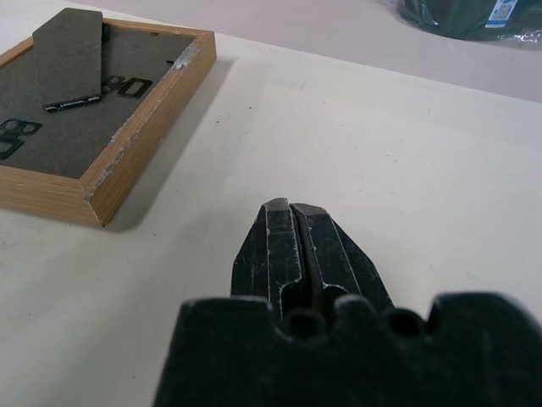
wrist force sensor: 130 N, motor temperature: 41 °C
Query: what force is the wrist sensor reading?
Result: the wrist force sensor is reading 130 N.
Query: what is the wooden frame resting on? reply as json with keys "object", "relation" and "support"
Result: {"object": "wooden frame", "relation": "on", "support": "white table"}
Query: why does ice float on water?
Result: ice floats because it's less dense than liquid water.
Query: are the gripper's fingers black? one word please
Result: yes
Query: From this vantage point, how far off is pixel <348, 133>? Report lengths in cm. Roughly is fine. Answer in a sentence.
Result: Pixel <348, 133> is at a depth of 19 cm.
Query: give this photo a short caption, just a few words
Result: robot gripper over a white table
